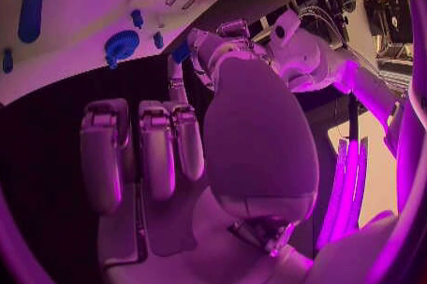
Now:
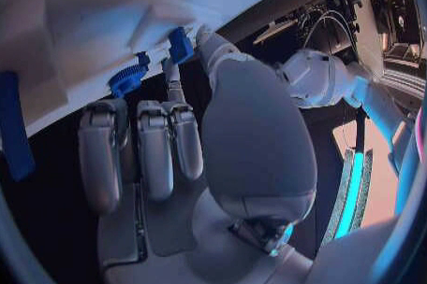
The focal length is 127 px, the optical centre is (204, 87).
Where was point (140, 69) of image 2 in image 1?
[134, 34]
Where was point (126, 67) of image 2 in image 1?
[121, 31]
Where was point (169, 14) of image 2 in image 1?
out of view
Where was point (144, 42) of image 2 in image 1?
out of view
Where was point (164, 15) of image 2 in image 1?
out of view
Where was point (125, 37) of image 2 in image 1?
out of view
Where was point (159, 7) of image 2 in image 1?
out of view
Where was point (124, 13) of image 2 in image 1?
out of view
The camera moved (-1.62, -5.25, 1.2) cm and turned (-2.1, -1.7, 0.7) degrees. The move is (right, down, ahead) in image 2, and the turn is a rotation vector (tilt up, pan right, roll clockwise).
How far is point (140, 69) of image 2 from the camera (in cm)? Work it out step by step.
Same point in image 1: (134, 34)
Lens distortion: too large to triangulate
Estimated depth ≈ 17.1 cm
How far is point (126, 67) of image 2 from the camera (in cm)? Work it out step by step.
Same point in image 1: (121, 31)
Lens distortion: too large to triangulate
Estimated depth ≈ 15.5 cm
